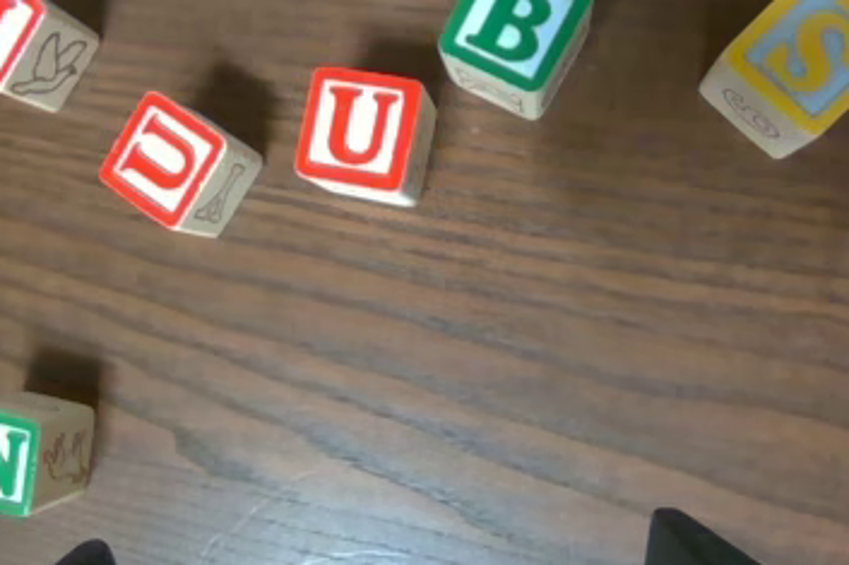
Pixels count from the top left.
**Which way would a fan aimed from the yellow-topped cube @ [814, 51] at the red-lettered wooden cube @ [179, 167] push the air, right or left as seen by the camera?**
left

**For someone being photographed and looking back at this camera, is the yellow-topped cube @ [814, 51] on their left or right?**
left

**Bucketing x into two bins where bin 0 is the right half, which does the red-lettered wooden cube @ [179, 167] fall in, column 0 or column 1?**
column 1

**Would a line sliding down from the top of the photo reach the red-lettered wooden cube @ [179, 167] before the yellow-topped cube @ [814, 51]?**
no

